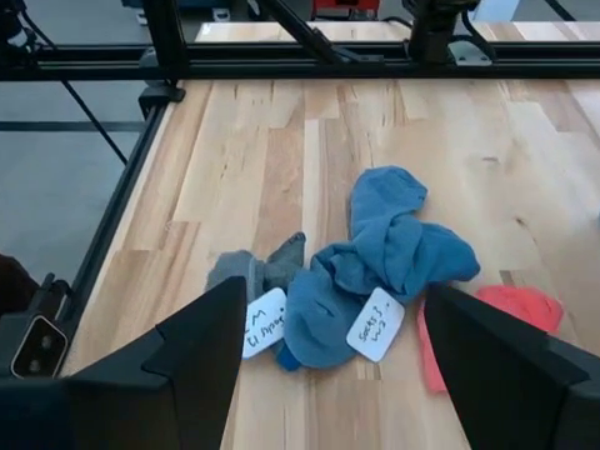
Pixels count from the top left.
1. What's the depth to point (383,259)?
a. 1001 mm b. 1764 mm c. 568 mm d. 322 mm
d.
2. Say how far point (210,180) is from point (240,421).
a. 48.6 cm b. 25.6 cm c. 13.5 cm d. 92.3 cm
b.
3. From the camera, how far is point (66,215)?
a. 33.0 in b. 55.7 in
b.
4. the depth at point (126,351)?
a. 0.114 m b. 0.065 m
b.
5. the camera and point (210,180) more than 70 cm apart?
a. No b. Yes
a.
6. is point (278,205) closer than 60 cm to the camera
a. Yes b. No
a.
